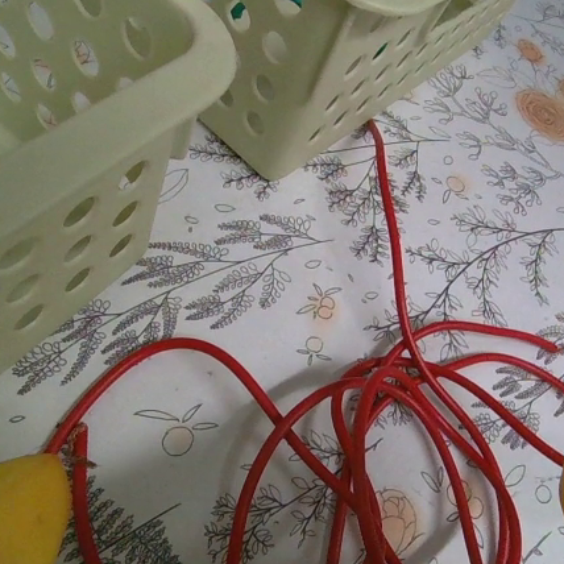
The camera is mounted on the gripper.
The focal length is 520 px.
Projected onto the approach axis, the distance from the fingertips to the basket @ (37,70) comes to 85 millimeters.
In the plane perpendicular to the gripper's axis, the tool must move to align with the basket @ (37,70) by 77 millimeters to the left and 64 millimeters up.
